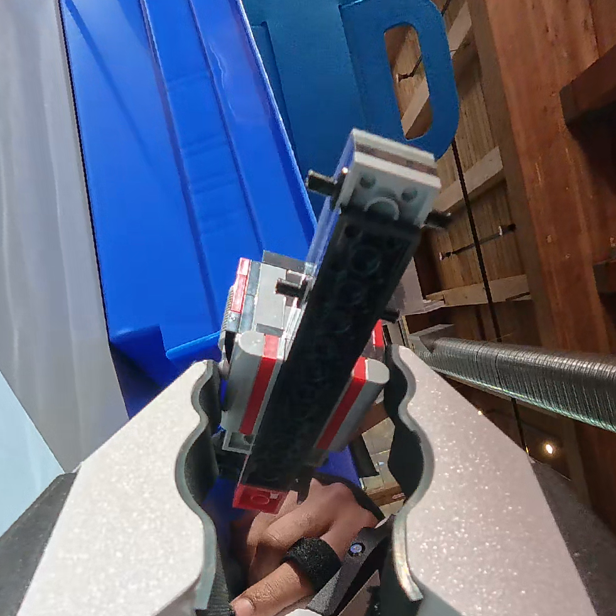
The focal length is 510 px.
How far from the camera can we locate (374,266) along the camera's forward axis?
0.334 ft

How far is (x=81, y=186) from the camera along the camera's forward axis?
0.27 meters

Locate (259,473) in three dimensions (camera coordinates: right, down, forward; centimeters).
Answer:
(-1.5, 5.1, 14.5)

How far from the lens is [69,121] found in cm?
28.8

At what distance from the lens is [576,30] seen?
396.6 cm

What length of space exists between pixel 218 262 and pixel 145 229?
45mm

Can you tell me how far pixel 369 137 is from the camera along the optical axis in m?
0.10

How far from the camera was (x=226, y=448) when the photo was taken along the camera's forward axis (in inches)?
5.61

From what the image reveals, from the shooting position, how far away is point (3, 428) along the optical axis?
0.415 ft

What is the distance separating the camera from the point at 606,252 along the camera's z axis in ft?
12.94

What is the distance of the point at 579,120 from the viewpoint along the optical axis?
3.95m

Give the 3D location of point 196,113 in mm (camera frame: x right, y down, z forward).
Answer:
(-56, -91, 277)

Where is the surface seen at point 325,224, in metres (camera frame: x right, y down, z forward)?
(0.003, -0.015, 0.106)
